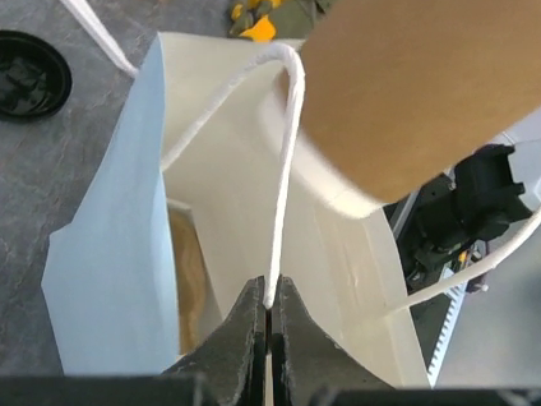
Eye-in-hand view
<question>Can you tell how far the spot at pixel (451, 382) is from the camera?</question>
<answer>~56.5 cm</answer>
<question>Checking: how far is the spot at pixel (495, 183) from my camera right now?</question>
<answer>~53.1 cm</answer>
<question>i need the depth for the spot at pixel (397, 1)</question>
<answer>~14.3 cm</answer>
<question>How far is the spot at pixel (479, 254) from me, looking through this camera?</question>
<answer>~68.0 cm</answer>
<question>Looking at this photo, would you say the spot at pixel (274, 340) is nearer to the camera than the spot at pixel (40, 218)? Return a boolean.</question>
<answer>true</answer>
